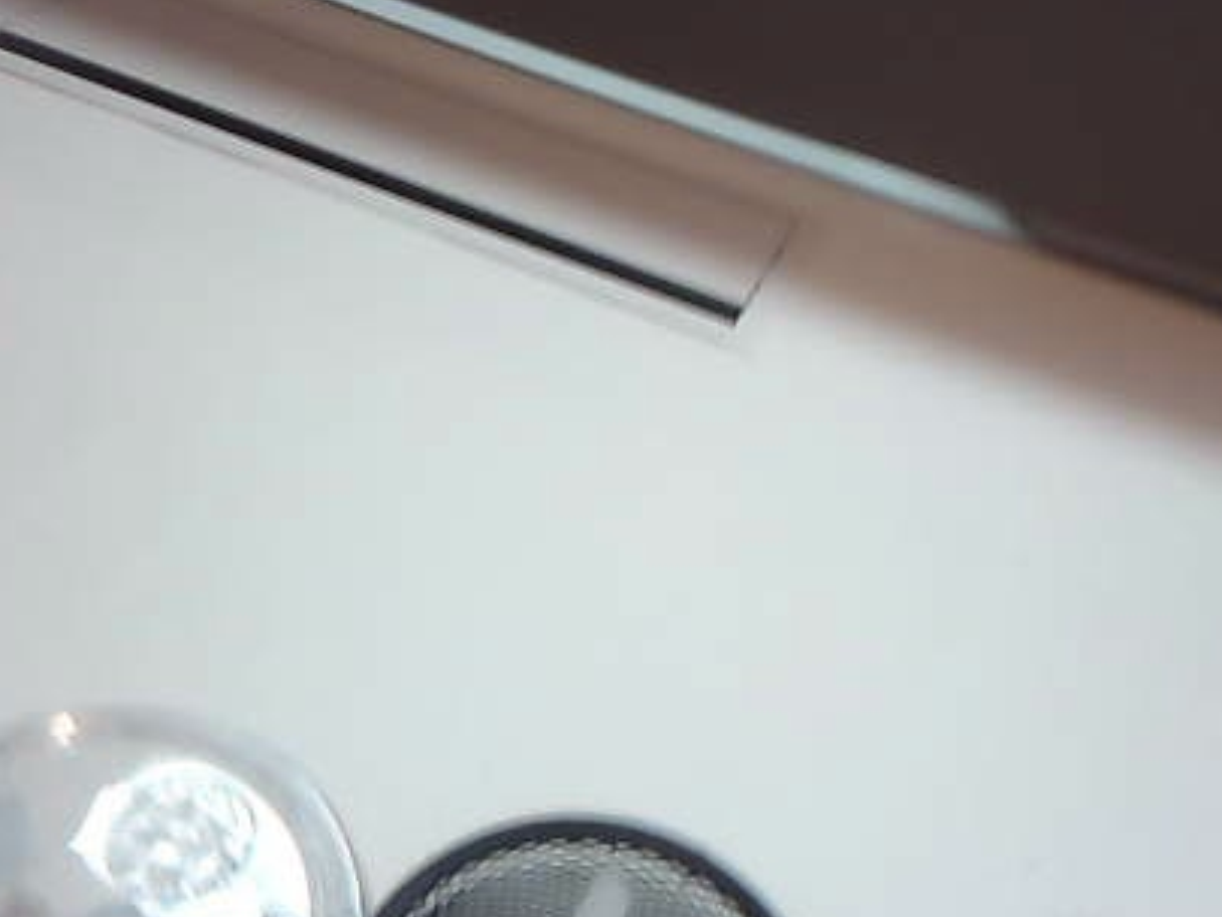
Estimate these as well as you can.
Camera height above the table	33 cm
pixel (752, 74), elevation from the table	4 cm
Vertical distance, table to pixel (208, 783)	11 cm
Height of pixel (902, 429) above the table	0 cm
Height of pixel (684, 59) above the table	3 cm
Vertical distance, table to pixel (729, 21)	6 cm
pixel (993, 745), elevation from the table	0 cm
